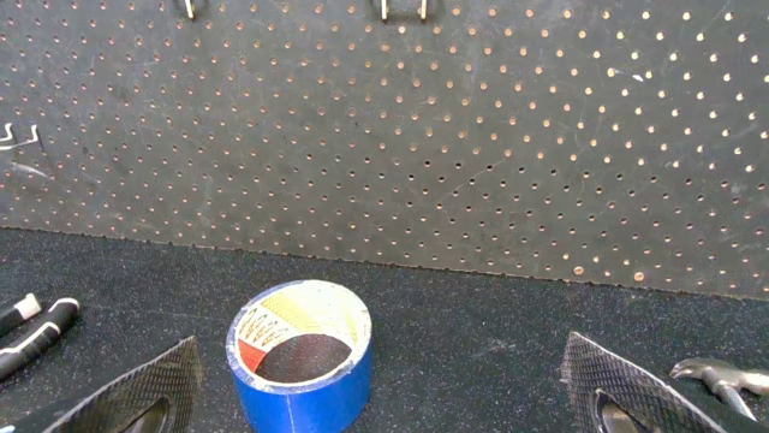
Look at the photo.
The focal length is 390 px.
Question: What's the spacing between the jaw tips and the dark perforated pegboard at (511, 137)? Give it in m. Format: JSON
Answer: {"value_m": 0.256}

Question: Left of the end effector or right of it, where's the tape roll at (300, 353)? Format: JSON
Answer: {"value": "left"}

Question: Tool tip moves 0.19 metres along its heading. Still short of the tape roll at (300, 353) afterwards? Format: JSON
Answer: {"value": false}

